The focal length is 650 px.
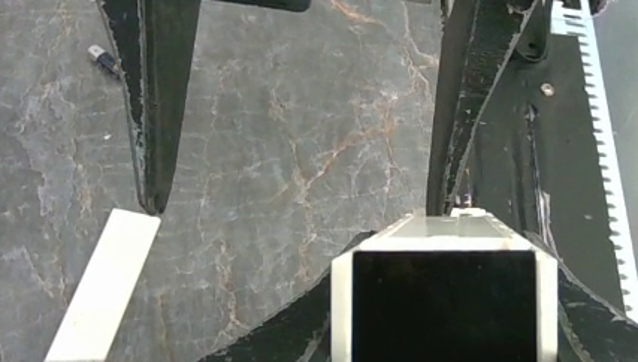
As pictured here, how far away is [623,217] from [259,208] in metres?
0.255

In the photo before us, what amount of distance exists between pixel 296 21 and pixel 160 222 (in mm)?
185

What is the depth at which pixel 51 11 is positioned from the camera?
49.6 cm

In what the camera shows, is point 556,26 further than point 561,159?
Yes

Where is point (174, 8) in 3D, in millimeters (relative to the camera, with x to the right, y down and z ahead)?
(-40, -50, 196)

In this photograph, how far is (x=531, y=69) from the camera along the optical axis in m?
0.493

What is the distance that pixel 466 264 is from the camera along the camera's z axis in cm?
8.8

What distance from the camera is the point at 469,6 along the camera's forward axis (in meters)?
0.171

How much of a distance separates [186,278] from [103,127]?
0.392 feet

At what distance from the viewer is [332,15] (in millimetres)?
511

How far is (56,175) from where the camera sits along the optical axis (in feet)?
1.429

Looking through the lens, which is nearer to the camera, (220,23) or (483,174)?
(483,174)

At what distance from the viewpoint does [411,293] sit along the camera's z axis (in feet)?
0.290

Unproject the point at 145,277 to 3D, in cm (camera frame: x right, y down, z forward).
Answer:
(-9.7, 5.6, 40.7)

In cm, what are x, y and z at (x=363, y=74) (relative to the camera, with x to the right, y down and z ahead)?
(3.5, -8.0, 48.6)

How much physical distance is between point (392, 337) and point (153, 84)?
120mm

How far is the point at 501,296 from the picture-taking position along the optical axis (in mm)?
86

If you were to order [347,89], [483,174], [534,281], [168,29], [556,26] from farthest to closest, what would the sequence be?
[556,26], [347,89], [483,174], [168,29], [534,281]

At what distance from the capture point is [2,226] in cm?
41.9

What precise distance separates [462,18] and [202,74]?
12.65 inches

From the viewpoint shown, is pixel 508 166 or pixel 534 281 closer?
pixel 534 281

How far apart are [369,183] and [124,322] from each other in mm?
168

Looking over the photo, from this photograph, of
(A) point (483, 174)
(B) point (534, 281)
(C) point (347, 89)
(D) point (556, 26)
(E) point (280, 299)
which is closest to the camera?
(B) point (534, 281)
